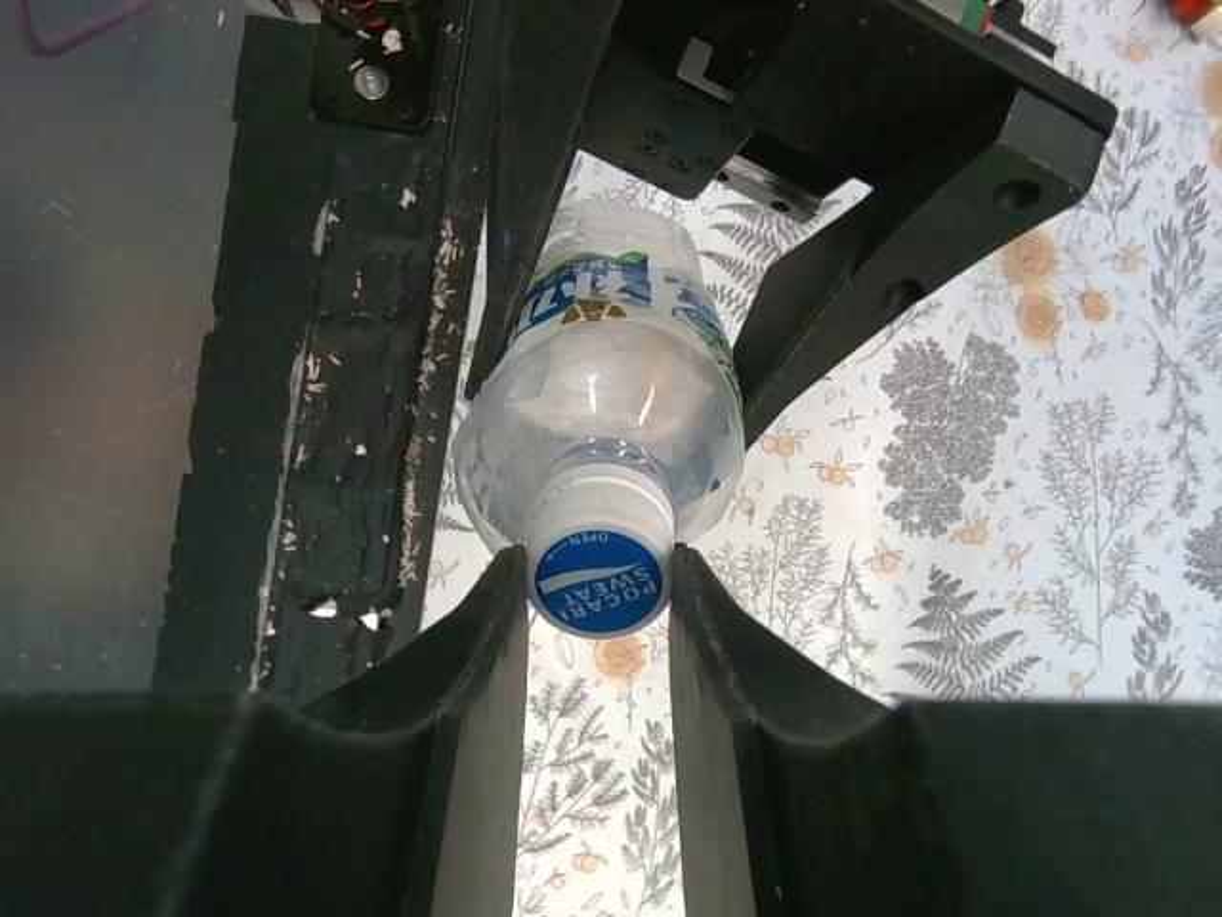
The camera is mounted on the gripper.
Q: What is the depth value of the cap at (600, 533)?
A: That's 14.0 cm.
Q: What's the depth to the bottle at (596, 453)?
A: Estimated at 15.7 cm.
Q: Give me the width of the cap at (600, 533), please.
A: 2.7 cm, roughly.
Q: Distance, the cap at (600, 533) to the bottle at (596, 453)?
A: 2.3 cm
